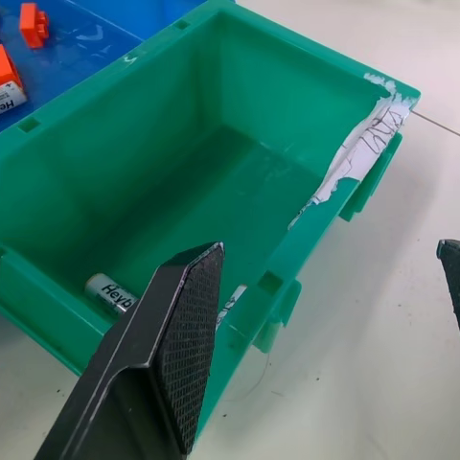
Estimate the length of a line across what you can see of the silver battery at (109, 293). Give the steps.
Physical size ≈ 1.2 cm
Opposite edges: (103, 303), (117, 283)
Size in pixels = √((117 − 103)² + (303 − 283)²) = 24 px
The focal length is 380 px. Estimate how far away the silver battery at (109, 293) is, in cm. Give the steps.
Depth = focal length × physical size ÷ size in pixels = 380 × 1.2 ÷ 24 = 19.0 cm
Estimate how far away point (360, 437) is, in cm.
17.8
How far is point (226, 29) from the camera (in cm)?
21.2
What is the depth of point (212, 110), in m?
0.254
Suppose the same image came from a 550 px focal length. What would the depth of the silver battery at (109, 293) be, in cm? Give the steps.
Depth = focal length × physical size ÷ size in pixels = 550 × 1.2 ÷ 24 = 27.5 cm
